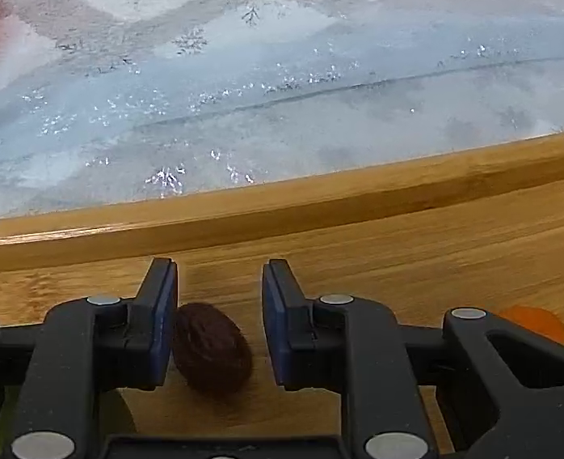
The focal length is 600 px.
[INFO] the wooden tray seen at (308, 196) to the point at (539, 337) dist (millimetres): 120
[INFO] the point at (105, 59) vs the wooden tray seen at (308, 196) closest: wooden tray seen at (308, 196)
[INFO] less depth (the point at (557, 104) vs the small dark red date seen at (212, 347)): small dark red date seen at (212, 347)
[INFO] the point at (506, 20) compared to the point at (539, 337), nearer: point at (539, 337)
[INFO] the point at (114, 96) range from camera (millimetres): 259
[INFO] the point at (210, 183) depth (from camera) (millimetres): 241
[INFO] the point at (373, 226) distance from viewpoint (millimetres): 214
